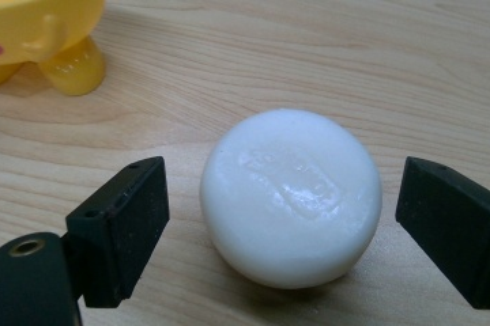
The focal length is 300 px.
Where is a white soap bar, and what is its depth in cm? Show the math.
Position in the image: (291, 181)
Opposite edges: (202, 198), (380, 198)
Size in pixels = 380 − 202 = 178 px
Physical size ≈ 6.1 cm
Depth = focal length × physical size ÷ size in pixels = 300 × 6.1 ÷ 178 = 10.3 cm
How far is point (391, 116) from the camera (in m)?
0.161
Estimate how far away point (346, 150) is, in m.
0.107
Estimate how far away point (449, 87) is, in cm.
17.2
